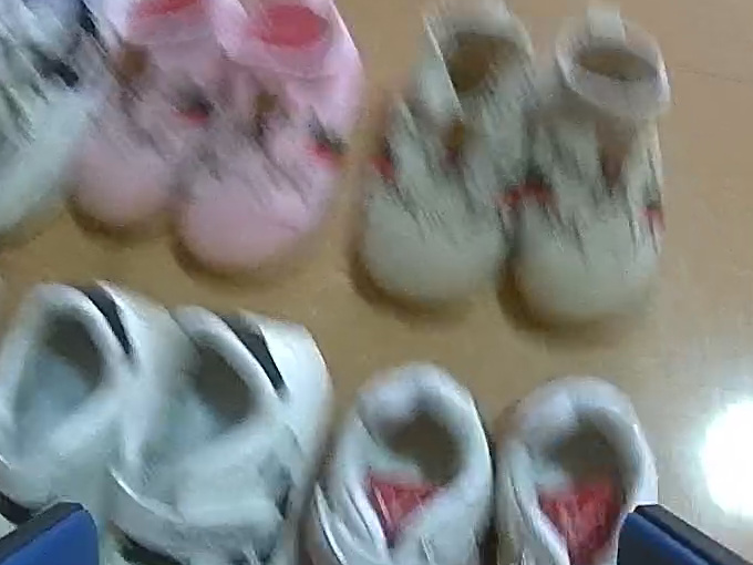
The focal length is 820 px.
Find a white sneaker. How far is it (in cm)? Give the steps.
Pixel: (209, 501)
Opposite edges: (110, 486), (296, 527)
Apparent size = √((296 - 110)² + (527 - 486)²) = 190 px
True size ≈ 6.9 cm
Depth = focal length × true size / apparent size = 820 × 6.9 / 190 = 29.8 cm
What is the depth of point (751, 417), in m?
0.324
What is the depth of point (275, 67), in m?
0.325
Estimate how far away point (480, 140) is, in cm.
32.8
